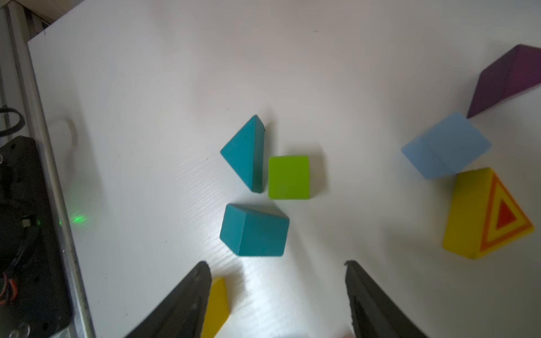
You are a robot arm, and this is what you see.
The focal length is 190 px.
The green cube at [288, 176] is roughly 0.029 m across.
The orange triangle at [482, 213] sits 0.118 m from the camera.
Measured in 3D, the distance from the green cube at [288, 176] to the pale blue block at [445, 146] is 0.106 m.
